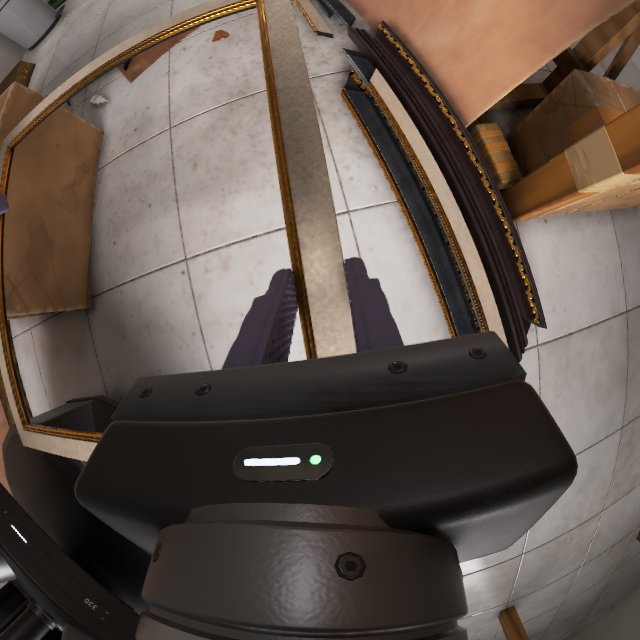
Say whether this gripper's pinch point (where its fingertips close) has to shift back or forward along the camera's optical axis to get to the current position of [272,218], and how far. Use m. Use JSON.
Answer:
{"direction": "forward", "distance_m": 0.293}

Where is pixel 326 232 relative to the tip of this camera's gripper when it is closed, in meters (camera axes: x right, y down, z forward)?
(0.003, -0.028, -0.012)

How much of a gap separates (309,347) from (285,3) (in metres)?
0.297

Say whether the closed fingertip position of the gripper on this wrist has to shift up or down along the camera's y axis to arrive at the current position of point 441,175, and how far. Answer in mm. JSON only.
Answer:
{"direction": "up", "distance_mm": 187}

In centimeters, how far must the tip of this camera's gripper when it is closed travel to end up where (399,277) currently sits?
31.3

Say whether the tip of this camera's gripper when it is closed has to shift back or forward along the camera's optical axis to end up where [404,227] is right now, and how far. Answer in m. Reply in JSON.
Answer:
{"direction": "forward", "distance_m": 0.274}

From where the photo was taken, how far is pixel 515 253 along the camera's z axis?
0.389 m

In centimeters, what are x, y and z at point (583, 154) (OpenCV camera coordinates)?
(29.8, -18.7, 20.5)

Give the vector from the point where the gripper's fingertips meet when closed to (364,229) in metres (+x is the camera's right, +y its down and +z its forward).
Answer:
(0.072, -0.122, 0.280)

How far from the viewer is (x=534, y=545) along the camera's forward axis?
0.485 meters

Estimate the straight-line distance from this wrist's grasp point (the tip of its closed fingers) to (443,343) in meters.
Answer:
0.120

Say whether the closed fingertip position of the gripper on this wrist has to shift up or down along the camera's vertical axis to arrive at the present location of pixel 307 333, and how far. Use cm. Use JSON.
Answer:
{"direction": "down", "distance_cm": 3.2}

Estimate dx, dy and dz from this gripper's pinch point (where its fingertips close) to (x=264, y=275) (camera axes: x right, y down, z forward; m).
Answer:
(-0.093, -0.050, 0.302)

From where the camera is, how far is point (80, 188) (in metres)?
0.457

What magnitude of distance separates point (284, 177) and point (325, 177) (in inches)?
1.02

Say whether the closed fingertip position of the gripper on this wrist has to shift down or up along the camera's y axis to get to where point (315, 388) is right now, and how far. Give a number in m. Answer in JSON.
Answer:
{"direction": "down", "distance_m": 0.040}

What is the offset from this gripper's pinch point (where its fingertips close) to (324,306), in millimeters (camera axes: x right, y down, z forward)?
(2, 16, -8)

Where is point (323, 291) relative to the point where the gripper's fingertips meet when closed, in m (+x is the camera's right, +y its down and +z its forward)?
(0.002, 0.007, -0.008)

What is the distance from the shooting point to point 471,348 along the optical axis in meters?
0.068
